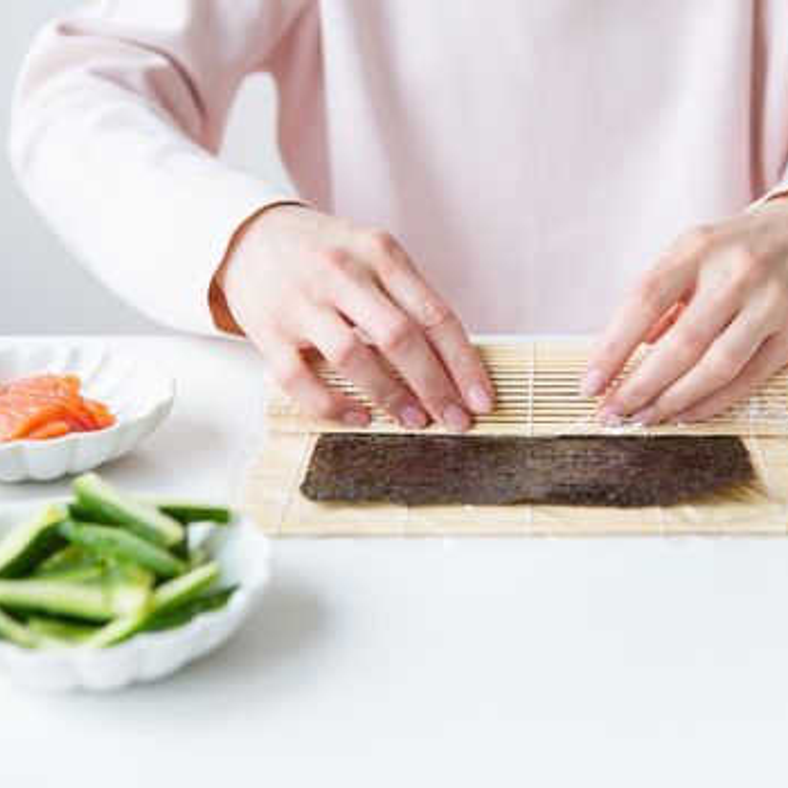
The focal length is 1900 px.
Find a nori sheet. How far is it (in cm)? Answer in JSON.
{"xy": [523, 469], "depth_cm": 87.2}
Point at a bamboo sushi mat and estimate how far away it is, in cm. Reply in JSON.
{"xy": [550, 415], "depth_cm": 92.4}
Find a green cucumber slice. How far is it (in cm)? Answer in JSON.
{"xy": [70, 597], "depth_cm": 70.4}
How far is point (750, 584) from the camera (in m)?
0.79
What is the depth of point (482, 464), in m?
0.88
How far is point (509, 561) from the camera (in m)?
0.81
